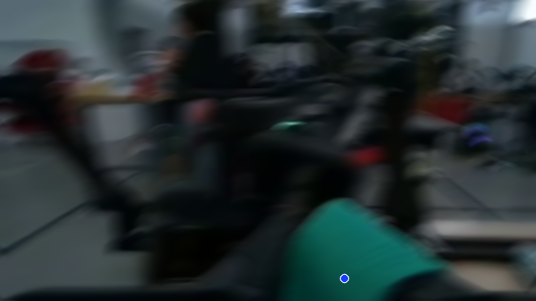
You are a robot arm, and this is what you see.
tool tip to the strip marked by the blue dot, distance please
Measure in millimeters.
33

